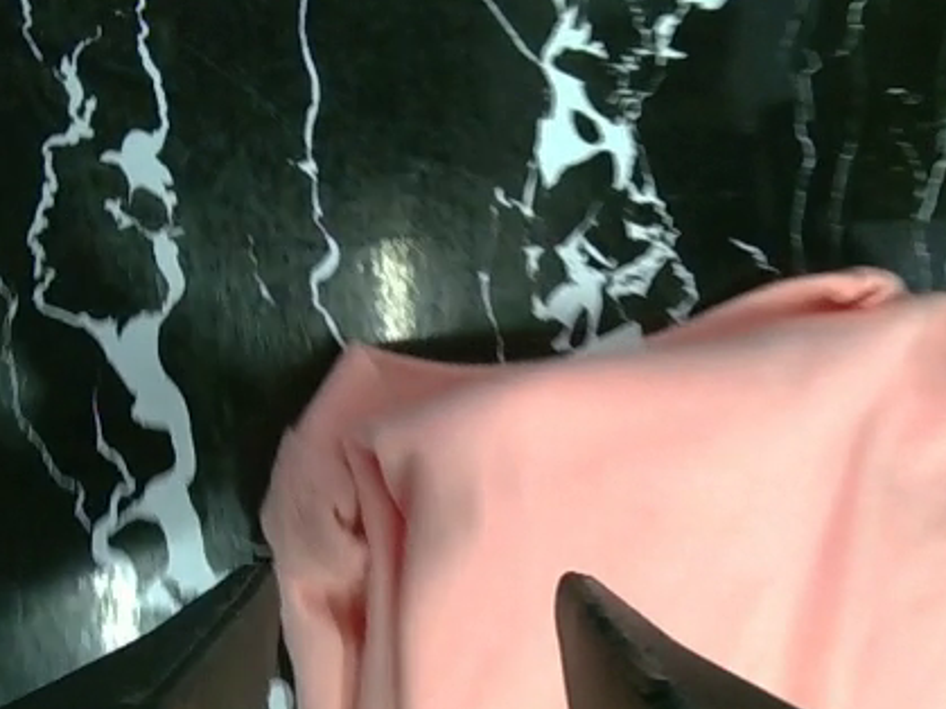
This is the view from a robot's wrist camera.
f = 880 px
Query: Which side would I find the pink cloth seen at 773,473 on relative to my fingers, left or right? Answer in JSON.
Result: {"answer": "right"}
Query: Report the distance the pink cloth seen at 773,473 lies ahead of the fingertips along the gripper's heading. In mm, please. Answer in JSON.
Result: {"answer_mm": 63}
